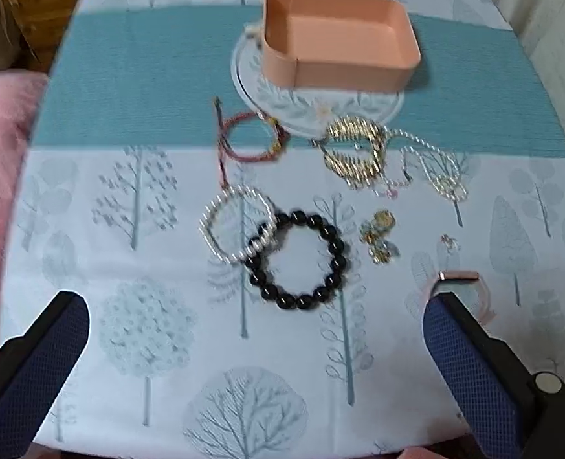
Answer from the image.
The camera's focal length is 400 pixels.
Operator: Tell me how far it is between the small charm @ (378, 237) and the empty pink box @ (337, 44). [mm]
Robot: 246 millimetres
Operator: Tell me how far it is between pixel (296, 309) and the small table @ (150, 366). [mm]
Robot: 133 millimetres
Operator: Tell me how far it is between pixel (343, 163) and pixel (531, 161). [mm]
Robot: 241 millimetres
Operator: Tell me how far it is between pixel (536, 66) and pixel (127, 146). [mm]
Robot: 565 millimetres
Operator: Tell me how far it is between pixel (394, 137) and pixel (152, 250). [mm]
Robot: 269 millimetres
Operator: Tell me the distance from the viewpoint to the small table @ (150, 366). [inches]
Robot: 12 inches
